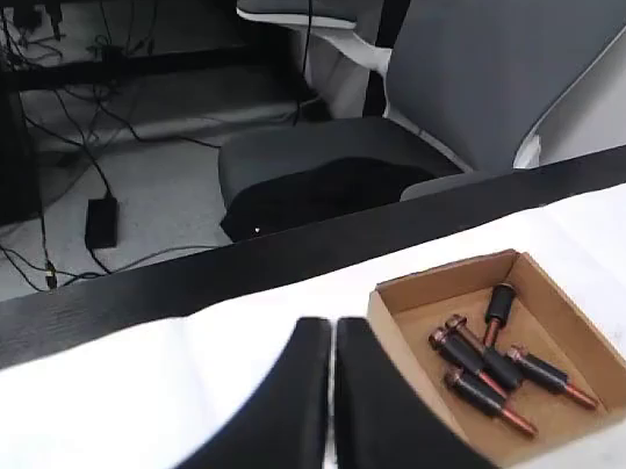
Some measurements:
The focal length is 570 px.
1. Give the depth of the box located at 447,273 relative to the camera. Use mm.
Approximately 494 millimetres
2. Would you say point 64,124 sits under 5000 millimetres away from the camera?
Yes
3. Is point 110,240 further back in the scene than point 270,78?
No
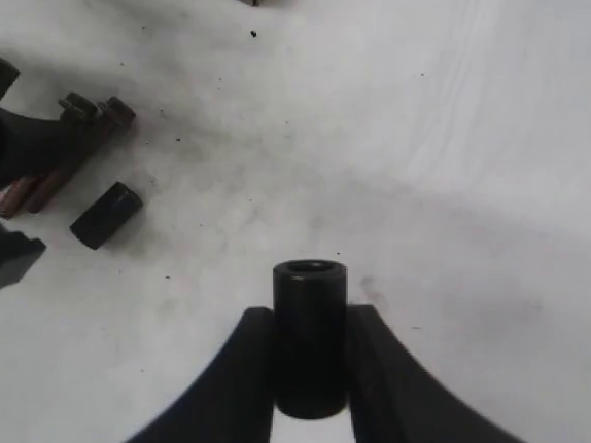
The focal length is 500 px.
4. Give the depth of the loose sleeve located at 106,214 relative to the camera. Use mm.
Approximately 259 millimetres
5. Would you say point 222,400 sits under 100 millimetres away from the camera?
Yes
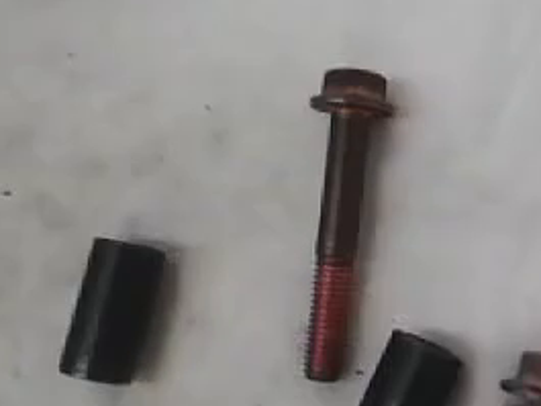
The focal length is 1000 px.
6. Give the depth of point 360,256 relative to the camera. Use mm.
Approximately 238 millimetres
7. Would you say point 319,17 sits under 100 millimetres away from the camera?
No
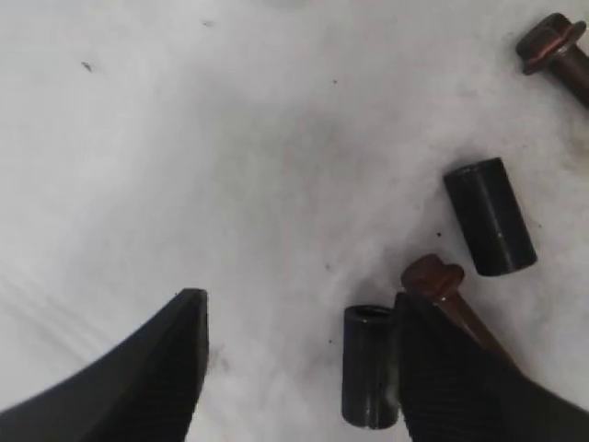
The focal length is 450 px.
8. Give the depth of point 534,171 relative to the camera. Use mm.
Approximately 149 millimetres
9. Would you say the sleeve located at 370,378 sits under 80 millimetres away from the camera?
No
